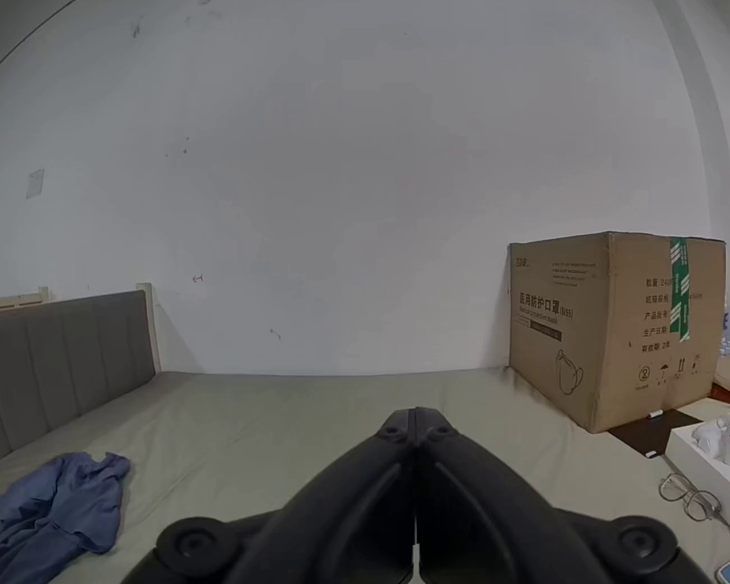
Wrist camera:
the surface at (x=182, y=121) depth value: 1172 millimetres.
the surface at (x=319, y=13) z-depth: 1100 millimetres.
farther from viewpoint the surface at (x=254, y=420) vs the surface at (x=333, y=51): The surface at (x=333, y=51).
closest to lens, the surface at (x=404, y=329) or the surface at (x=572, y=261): The surface at (x=572, y=261).
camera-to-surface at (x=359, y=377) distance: 1191 millimetres.
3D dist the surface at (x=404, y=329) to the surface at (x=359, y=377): 251 millimetres.
